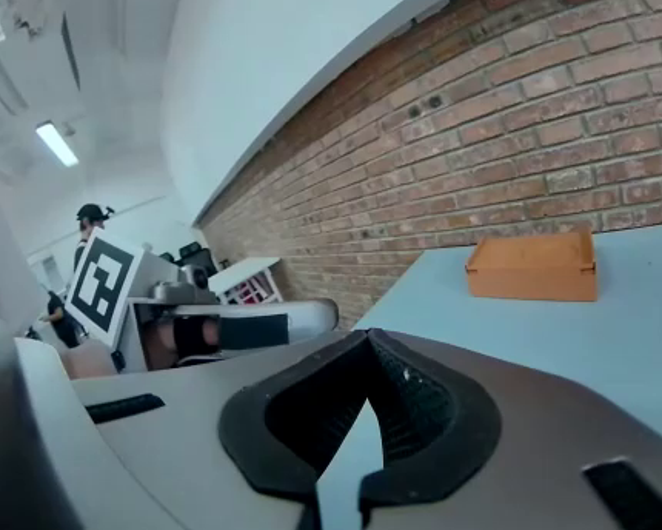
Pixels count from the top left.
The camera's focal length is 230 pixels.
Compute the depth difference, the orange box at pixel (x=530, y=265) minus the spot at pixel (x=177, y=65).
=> -110.2 centimetres
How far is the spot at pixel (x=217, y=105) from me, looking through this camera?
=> 112.2 centimetres
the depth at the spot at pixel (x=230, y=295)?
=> 162.2 centimetres
